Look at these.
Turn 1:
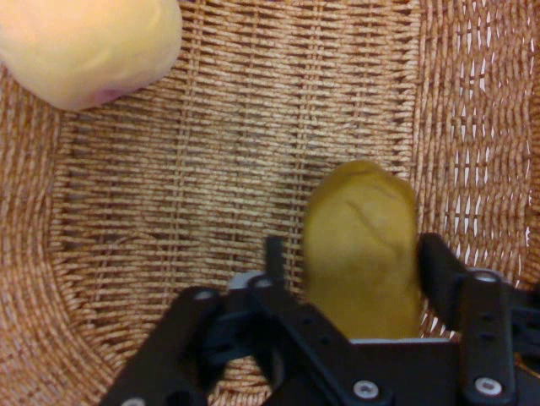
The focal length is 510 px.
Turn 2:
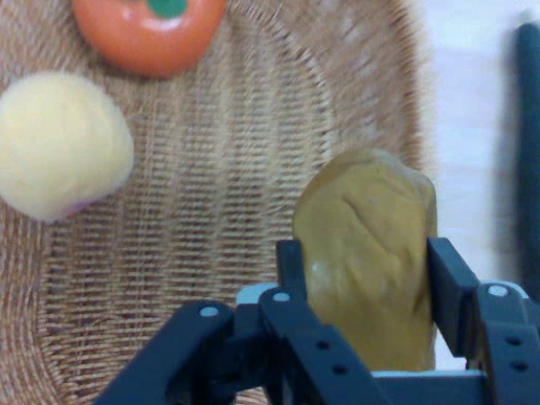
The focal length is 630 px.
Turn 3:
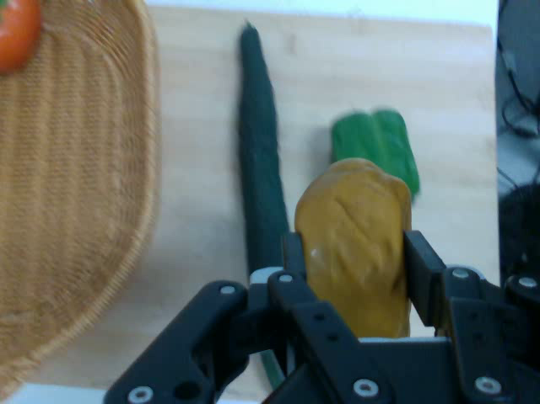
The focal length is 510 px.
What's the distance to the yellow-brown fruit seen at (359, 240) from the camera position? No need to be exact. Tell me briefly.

Roughly 19 centimetres from the viewpoint.

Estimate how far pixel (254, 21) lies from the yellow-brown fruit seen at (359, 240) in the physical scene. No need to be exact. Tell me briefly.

About 36 centimetres apart.

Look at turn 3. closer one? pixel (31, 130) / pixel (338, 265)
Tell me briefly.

Pretty sure it's pixel (338, 265).

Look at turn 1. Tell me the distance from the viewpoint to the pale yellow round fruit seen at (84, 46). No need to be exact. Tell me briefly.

About 19 centimetres from the camera.

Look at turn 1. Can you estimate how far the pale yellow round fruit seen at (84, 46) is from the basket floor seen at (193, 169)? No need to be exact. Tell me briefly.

approx 8 centimetres

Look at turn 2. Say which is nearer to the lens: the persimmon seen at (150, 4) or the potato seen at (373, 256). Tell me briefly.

Looks like the potato.

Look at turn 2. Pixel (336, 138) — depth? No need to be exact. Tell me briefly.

It's 38 centimetres away.

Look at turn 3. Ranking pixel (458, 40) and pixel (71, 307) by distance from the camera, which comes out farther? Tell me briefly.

pixel (458, 40)

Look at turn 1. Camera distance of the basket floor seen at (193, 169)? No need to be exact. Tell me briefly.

25 centimetres from the camera.

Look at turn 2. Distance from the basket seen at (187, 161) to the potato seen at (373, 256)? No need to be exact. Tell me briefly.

Around 21 centimetres.

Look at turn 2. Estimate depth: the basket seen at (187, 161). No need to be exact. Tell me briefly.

Maybe 38 centimetres.

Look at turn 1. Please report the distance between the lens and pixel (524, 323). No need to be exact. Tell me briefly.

Close to 14 centimetres.

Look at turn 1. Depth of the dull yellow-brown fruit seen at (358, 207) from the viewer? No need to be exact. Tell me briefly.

18 centimetres, roughly.

